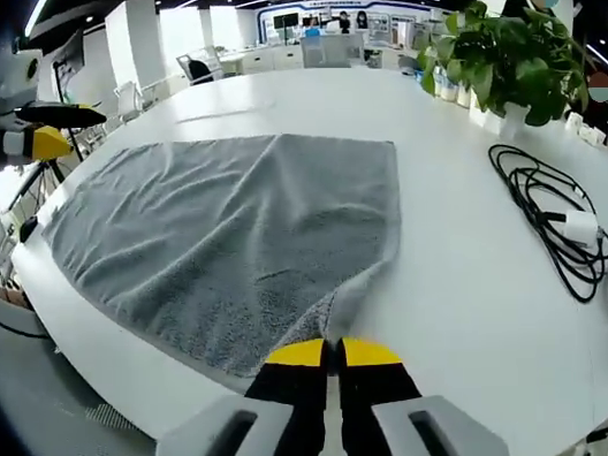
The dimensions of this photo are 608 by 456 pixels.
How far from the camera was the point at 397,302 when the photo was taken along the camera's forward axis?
16.4 cm

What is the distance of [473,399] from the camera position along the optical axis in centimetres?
10.1

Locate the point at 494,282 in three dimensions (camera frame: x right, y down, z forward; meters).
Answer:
(0.163, 0.048, 0.158)

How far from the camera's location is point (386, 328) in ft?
0.497

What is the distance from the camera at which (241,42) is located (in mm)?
4794

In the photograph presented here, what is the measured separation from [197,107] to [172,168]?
1.377 feet

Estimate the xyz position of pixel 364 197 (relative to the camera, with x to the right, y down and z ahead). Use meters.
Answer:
(0.063, -0.032, 0.248)

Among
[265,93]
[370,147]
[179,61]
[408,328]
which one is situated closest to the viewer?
[408,328]

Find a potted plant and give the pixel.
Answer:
(510, 59)

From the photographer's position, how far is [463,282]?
165mm

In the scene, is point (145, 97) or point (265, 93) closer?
point (265, 93)

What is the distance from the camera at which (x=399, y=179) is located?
267 millimetres

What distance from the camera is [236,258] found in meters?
0.207

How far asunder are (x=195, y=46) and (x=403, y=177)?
6.271m

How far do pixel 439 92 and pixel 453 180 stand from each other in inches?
18.27

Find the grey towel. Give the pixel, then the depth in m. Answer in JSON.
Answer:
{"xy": [223, 234], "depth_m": 0.225}

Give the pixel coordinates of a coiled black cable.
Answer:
(546,205)

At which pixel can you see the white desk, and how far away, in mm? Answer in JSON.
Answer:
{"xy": [465, 296], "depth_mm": 156}

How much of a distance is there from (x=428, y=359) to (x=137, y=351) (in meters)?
0.229

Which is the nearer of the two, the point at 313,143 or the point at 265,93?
the point at 313,143

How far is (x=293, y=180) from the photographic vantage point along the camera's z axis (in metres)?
0.281
